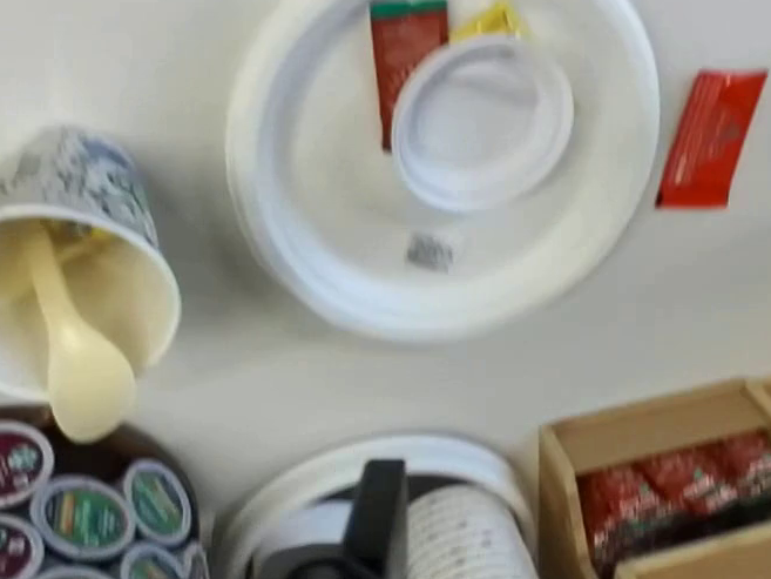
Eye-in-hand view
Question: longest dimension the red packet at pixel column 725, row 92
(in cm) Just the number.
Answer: 7.7

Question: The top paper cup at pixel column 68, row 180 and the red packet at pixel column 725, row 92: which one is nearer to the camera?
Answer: top paper cup

